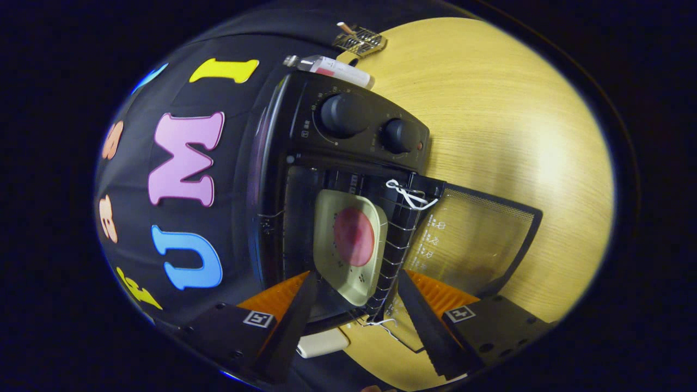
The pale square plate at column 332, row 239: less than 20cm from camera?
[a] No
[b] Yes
a
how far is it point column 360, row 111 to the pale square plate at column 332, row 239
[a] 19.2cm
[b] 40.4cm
a
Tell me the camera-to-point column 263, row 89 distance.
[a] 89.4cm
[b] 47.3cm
b
